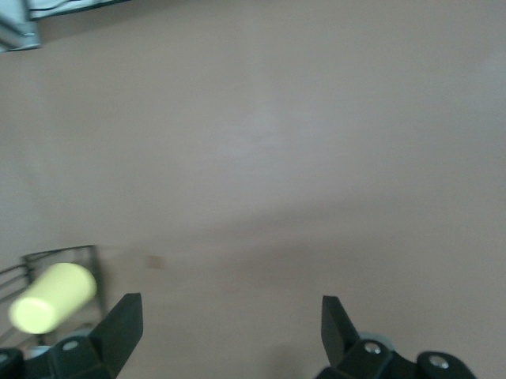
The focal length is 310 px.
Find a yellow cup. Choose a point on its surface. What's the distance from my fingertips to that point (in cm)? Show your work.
Where the fingertips would meet: pixel (234, 302), depth ≈ 16.4 cm
Yellow cup: pixel (66, 287), depth ≈ 44.8 cm
Ahead = object depth - fingertip depth = 44.8 - 16.4 = 28.4 cm
Right of the fingertips ≈ -26.9 cm
Down from the fingertips ≈ 8.4 cm
Straight-line distance = √(ahead² + right² + down²) = √(28.4² + (-26.9)² + 8.4²) = 40.0 cm
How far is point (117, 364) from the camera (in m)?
0.12
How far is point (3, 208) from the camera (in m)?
0.56
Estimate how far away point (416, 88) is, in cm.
50.9
